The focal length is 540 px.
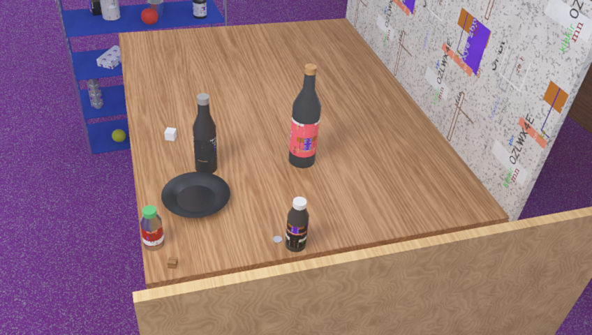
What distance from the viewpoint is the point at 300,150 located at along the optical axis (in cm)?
148.0

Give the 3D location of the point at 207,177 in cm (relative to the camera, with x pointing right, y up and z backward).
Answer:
(-23.4, -2.7, -144.0)

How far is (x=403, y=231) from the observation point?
135.9cm

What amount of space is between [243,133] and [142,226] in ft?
1.679

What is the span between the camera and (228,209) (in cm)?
137.4

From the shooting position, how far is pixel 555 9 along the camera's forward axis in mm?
1180

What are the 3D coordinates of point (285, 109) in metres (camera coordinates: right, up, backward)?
(-0.035, 0.184, -1.738)

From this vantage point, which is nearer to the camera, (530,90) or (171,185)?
(530,90)

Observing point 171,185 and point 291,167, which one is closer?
point 171,185

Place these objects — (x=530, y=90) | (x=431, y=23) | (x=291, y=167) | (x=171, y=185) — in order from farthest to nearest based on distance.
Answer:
(x=431, y=23), (x=291, y=167), (x=171, y=185), (x=530, y=90)

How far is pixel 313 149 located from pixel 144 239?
51.3cm

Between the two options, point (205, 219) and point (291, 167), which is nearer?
point (205, 219)

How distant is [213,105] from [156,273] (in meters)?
0.683

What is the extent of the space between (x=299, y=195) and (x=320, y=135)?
0.918 ft

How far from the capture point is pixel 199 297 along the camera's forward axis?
853 mm

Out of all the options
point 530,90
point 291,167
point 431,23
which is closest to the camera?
point 530,90

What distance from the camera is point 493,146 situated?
57.25 inches

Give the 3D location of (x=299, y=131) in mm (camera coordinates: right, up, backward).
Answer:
(10, 95, -1442)

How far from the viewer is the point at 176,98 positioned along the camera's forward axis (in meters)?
1.744

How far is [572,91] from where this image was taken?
117.1 cm

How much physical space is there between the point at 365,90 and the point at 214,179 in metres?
0.690

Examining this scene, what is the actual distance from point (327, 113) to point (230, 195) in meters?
0.505

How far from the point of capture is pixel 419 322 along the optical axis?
1.111 meters
